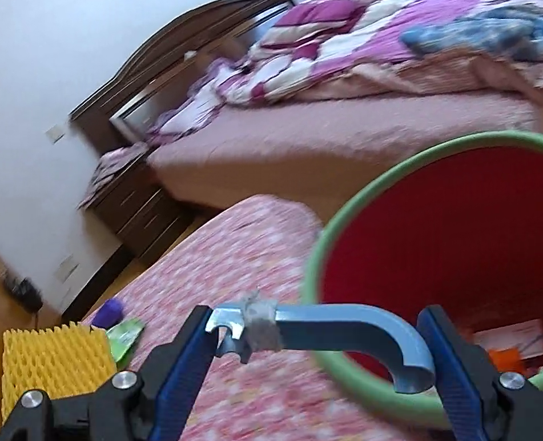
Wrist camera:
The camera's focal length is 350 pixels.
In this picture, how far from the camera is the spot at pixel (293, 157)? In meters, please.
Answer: Depth: 0.90 m.
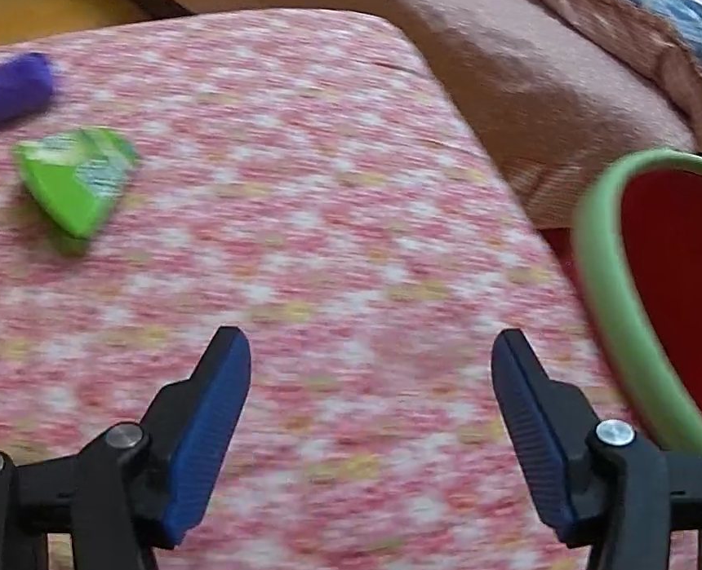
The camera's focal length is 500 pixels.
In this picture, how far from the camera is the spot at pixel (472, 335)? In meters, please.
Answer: Depth: 0.22 m.
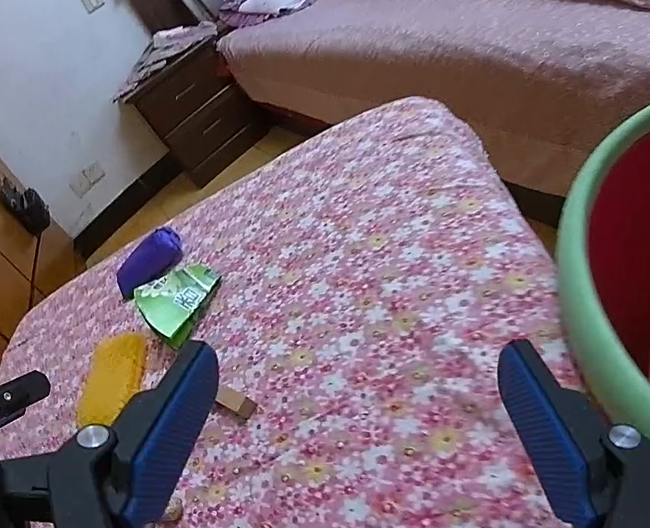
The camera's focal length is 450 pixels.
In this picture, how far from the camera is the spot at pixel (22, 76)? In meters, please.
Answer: Depth: 1.56 m.
